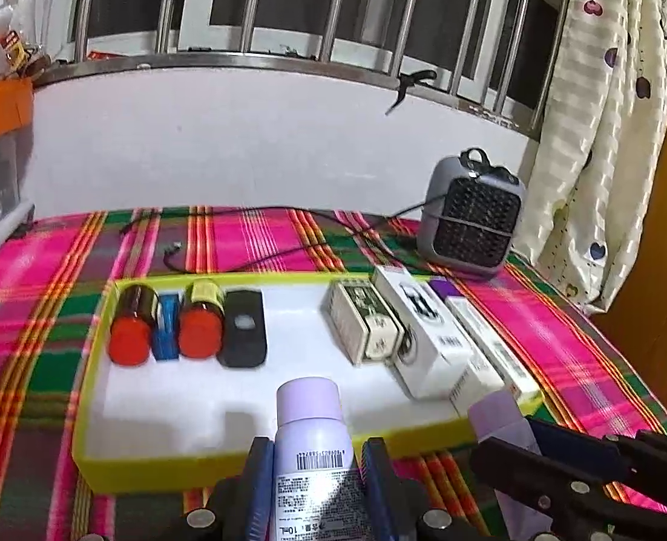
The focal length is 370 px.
In the real scene, point (532, 144) and point (95, 106) are separated by 93.3 centimeters, point to point.
The direct distance between point (544, 152) and point (601, 207) works out to 18.6 centimeters.
Point (115, 167) sits 54.9 centimeters from the camera.
From the camera's viewpoint, the farther of point (390, 275) and point (601, 207) is point (601, 207).
The distance from the camera to point (544, 152) comes out to 76.2 centimeters.
The Euclidean distance from point (390, 275) to point (115, 167) measures 52.7 centimeters.
Ranking point (532, 144) and point (95, 106) by depth, the farther comes out as point (532, 144).
Measured from the camera, point (450, 66) is 73.7 centimeters away.
